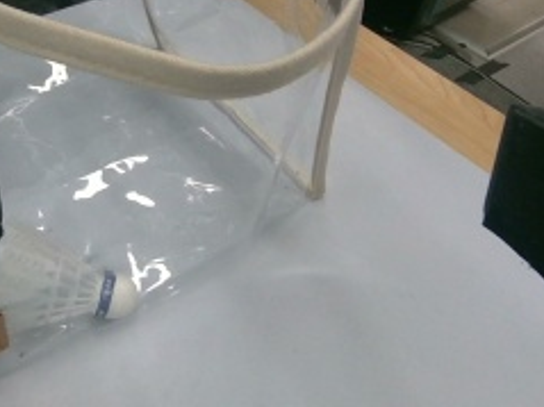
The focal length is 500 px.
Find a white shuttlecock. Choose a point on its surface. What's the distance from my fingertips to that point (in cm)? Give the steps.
Where the fingertips would meet: pixel (245, 162), depth ≈ 11.2 cm
White shuttlecock: pixel (44, 287), depth ≈ 29.2 cm
Ahead = object depth − fingertip depth = 29.2 − 11.2 = 18.0 cm
Right of the fingertips ≈ -10.4 cm
Down from the fingertips ≈ 8.5 cm
Total distance = √(ahead² + right² + down²) = √(18.0² + (-10.4)² + 8.5²) = 22.5 cm
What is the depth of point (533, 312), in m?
0.295
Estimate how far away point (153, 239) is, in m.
0.317
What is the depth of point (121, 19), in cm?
48.8
